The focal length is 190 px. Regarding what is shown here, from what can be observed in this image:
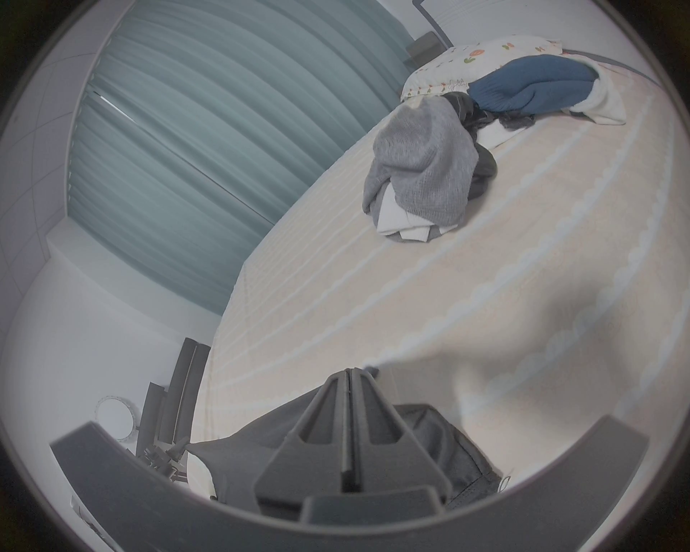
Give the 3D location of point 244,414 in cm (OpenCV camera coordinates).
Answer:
(-21.8, 30.3, 32.0)

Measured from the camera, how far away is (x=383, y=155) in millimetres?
237

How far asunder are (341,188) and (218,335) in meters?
0.94

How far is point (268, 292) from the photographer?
1.842 ft

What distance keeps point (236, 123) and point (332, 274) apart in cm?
134.2

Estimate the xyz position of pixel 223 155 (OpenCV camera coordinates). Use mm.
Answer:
(-855, -857, 1026)

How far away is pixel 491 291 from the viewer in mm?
145

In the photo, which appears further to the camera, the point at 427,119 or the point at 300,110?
the point at 300,110

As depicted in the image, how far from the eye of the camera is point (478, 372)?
0.12 m

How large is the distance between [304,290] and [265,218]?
1.24m

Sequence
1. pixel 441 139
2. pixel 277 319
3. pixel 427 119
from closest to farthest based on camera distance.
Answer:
pixel 441 139
pixel 427 119
pixel 277 319

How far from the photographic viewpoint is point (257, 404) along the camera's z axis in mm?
306

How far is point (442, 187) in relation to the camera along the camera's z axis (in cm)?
17.2

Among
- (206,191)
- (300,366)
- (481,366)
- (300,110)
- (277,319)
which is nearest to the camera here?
(481,366)

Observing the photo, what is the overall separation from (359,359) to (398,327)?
6.1 cm

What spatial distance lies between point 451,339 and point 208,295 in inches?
99.65

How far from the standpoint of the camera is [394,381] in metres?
0.17

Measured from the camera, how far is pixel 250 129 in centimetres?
94.9

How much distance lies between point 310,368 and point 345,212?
1.185ft

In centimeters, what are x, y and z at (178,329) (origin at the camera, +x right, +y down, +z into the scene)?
(-200.7, 63.1, 173.5)

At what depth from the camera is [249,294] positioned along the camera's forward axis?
73.8 centimetres

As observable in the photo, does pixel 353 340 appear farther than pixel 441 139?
Yes

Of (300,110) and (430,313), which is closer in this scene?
(430,313)
